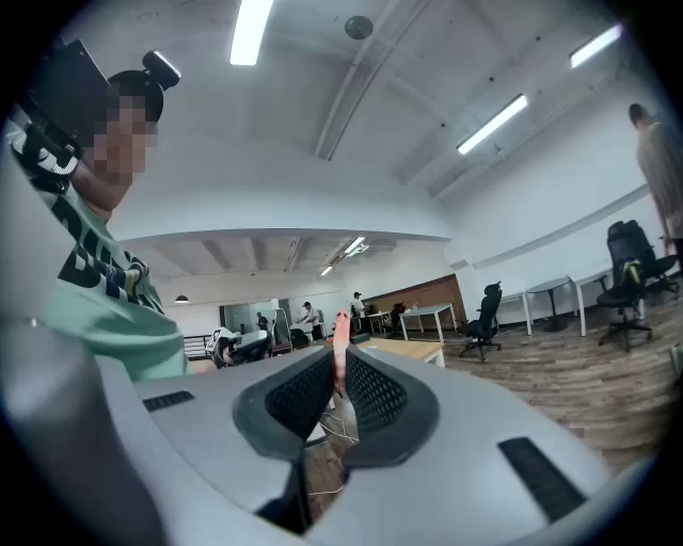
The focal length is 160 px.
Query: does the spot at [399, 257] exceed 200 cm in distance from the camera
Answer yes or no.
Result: Yes.
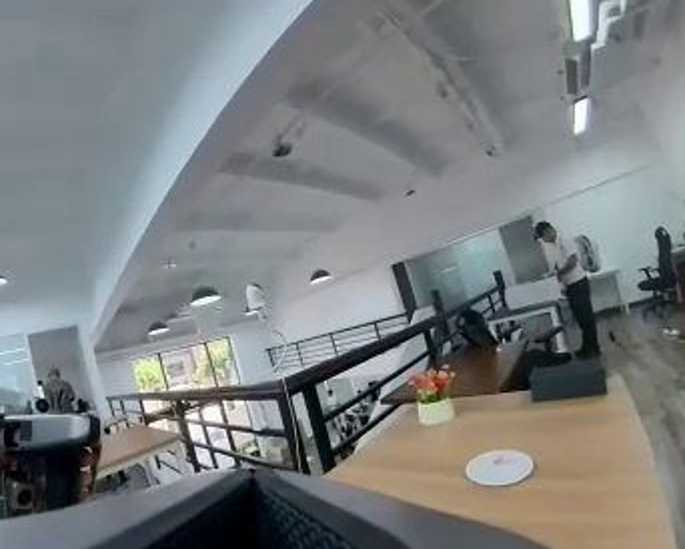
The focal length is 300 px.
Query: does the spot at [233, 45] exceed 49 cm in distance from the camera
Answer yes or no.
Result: Yes.
